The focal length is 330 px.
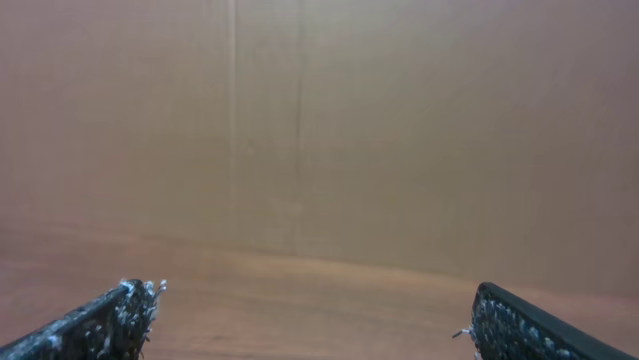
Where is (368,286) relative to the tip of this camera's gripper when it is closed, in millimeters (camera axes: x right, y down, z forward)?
(95, 161, 490)

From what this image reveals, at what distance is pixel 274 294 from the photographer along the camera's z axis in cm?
55.5

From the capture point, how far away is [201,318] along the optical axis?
1.611 ft

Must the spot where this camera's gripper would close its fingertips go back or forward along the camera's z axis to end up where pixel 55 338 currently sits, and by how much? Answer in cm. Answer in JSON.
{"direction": "back", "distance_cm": 3.4}

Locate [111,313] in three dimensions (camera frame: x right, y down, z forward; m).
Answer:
(-0.047, 0.031, 0.073)

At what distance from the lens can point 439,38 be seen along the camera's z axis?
54.0 centimetres

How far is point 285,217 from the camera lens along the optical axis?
67.6cm

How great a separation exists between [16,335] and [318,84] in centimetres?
59.4

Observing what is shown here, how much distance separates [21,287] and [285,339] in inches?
18.77

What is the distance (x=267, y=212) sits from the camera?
0.682 meters

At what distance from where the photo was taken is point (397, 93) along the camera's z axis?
57.4 cm

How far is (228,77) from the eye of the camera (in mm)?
632

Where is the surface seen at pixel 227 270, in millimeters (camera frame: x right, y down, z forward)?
(-173, 179, 627)

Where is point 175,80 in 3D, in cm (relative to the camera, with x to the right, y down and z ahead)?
(-28.8, -19.9, 65.6)

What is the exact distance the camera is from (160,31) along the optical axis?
2.097 ft

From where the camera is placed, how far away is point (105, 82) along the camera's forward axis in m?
0.691

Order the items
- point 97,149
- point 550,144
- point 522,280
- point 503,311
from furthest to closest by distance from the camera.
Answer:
point 97,149 > point 522,280 > point 550,144 > point 503,311

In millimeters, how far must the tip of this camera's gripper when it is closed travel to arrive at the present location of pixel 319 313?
452

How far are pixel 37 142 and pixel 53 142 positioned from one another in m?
0.048

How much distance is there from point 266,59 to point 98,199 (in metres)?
0.529

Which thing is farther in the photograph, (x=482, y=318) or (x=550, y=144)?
(x=550, y=144)

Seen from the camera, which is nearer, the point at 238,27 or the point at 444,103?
the point at 444,103

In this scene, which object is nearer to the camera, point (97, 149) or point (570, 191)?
point (570, 191)

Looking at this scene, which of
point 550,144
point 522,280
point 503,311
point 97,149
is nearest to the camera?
point 503,311

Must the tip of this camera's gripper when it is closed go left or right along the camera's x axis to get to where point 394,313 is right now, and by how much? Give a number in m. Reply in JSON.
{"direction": "right", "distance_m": 0.125}

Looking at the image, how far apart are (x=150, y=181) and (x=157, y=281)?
243 mm

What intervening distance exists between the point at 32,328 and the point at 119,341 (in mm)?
556
